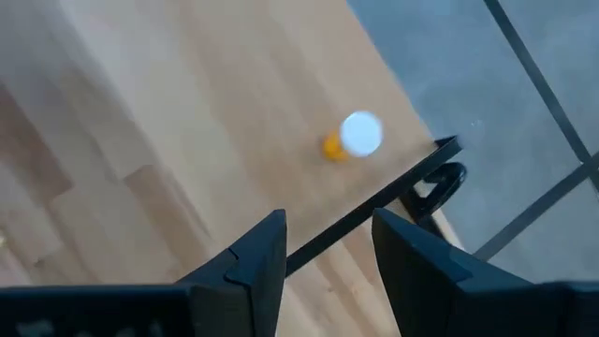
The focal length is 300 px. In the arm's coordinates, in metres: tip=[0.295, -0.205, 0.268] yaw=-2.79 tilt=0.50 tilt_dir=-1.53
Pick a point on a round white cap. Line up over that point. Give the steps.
Round white cap: at (360, 133)
Going straight down, the gripper lands at: (291, 211)
Offset right in the picture ≈ 0.034 m
Offset up in the picture ≈ 0.049 m
Picture right, in the arm's axes = (cos(yaw), sin(yaw)) = (cos(-2.79), sin(-2.79)) = (-0.939, -0.344)
Picture up, in the arm's axes = (-sin(yaw), cos(yaw)) = (0.344, -0.939)
Move = offset right × picture right + offset up × picture up = 0.034 × (-0.939, -0.344) + 0.049 × (0.344, -0.939) = (-0.015, -0.058) m
Target = tip + move = (0.295, -0.205) + (-0.015, -0.058) = (0.280, -0.263) m
Length of the move = √((-0.015)² + (-0.058)²) = 0.060 m
Lined up to begin with (within 0.02 m)? 0.060 ≥ 0.02, so no
